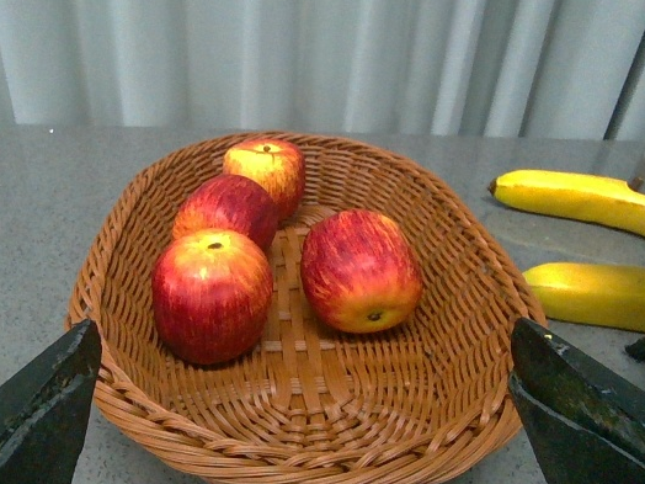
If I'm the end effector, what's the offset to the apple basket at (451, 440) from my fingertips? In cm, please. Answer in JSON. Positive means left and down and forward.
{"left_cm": -6.2, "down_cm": 8.4, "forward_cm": 3.5}
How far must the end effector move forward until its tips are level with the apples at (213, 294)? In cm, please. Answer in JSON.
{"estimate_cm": 12.1}
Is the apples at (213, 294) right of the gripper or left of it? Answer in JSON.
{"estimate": "left"}
